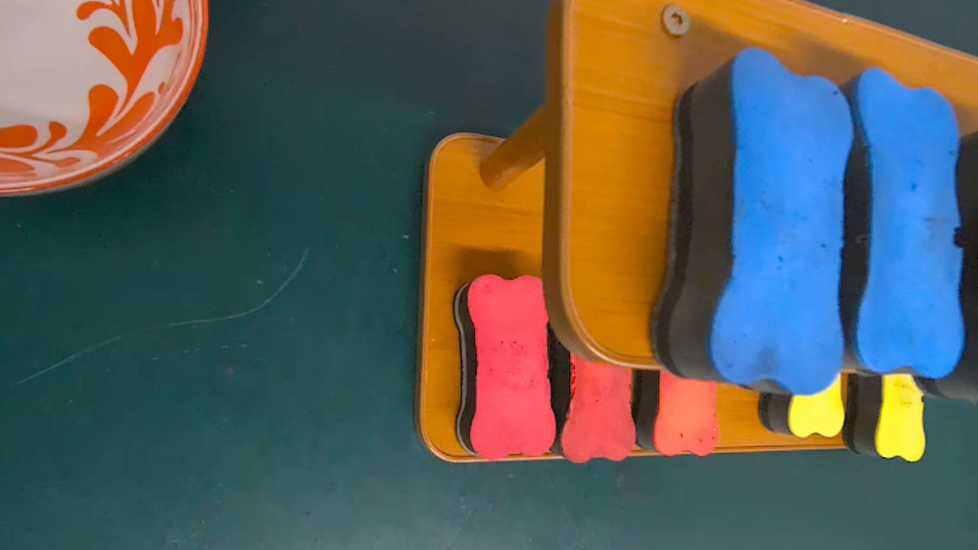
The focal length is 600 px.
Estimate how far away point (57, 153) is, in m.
0.198
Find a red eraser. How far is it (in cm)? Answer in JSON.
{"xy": [504, 427], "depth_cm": 24.5}
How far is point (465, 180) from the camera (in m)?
0.270
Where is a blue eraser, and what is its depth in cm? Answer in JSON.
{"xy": [904, 259], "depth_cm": 14.5}
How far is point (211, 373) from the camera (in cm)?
23.2
